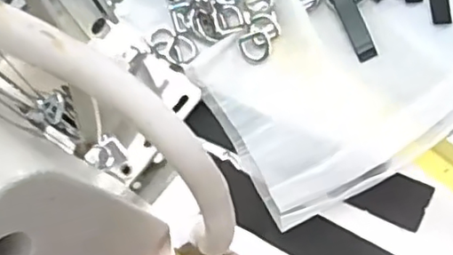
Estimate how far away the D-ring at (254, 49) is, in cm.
37.8
